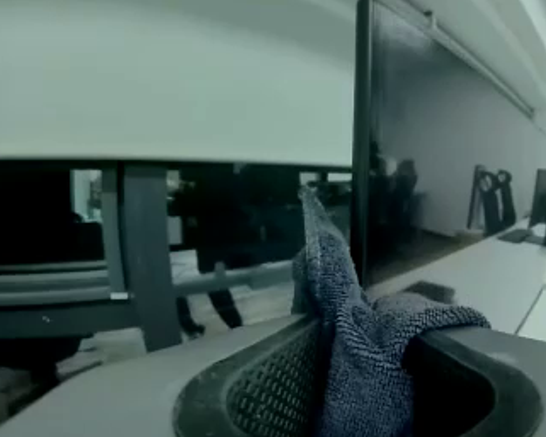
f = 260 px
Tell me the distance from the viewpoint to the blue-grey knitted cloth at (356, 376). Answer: Somewhere near 8.3 centimetres.
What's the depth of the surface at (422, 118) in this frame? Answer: It's about 11.4 centimetres away.
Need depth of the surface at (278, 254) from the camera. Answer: I'd say 59.9 centimetres.
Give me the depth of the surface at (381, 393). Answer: Looks like 7.9 centimetres.
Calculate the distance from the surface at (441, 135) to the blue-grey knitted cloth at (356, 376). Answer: roughly 13.0 centimetres
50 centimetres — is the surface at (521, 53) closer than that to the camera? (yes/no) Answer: No
